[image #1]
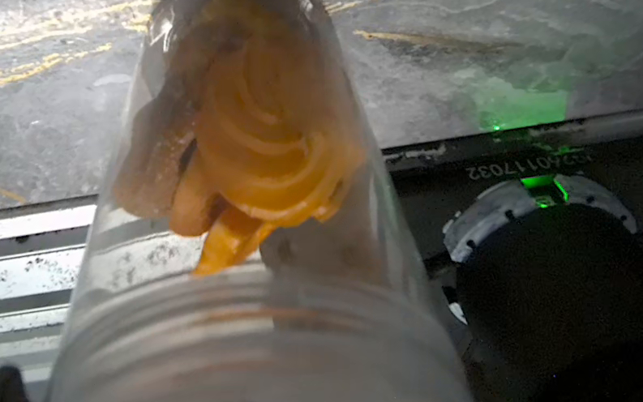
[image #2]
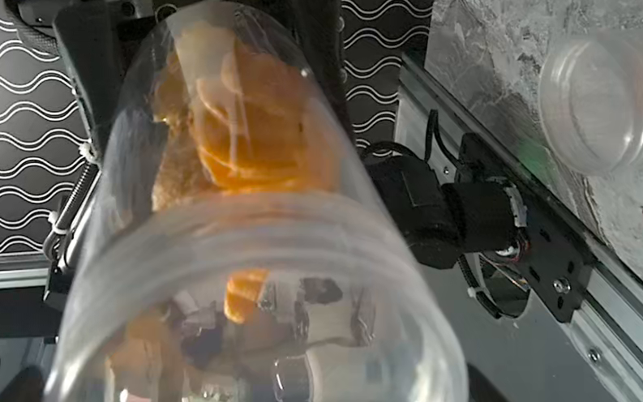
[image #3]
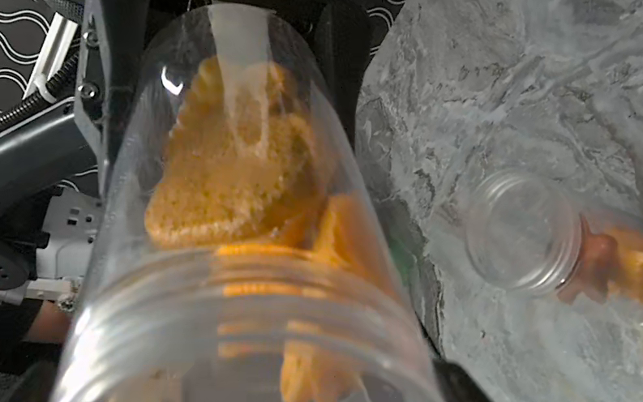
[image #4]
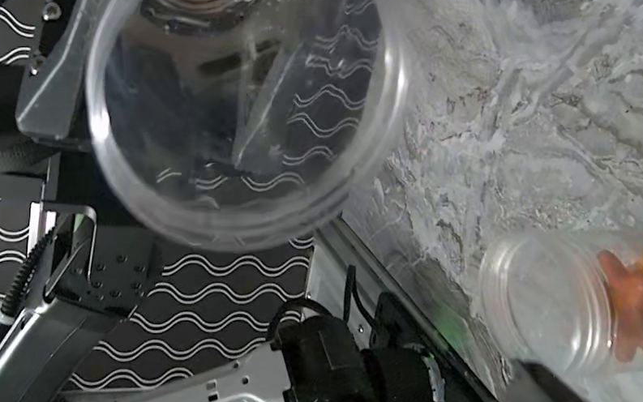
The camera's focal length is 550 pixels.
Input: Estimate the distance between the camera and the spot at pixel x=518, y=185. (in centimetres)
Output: 47.7
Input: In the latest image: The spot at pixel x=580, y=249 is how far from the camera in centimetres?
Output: 29.0
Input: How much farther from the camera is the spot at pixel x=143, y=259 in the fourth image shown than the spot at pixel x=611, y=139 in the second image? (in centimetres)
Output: 5.9
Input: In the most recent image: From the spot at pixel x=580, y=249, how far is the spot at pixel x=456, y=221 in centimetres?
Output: 26.1
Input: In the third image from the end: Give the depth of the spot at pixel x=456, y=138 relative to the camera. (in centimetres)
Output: 65.1
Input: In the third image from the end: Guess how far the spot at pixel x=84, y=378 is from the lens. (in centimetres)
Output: 7.9
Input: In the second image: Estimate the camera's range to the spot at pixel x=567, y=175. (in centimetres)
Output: 50.0
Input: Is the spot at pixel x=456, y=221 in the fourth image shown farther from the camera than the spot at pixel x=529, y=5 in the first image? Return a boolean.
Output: true
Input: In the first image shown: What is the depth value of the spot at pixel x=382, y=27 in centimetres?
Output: 16.7
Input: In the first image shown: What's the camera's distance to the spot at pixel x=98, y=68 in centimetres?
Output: 16.1
